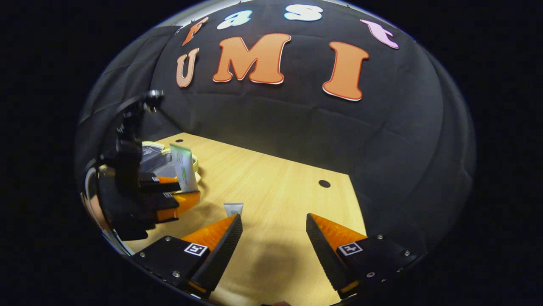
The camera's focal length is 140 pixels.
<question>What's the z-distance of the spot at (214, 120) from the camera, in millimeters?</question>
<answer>About 665mm</answer>
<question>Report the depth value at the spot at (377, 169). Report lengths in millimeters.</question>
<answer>About 509mm</answer>
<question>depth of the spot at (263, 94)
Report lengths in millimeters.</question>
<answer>About 518mm</answer>
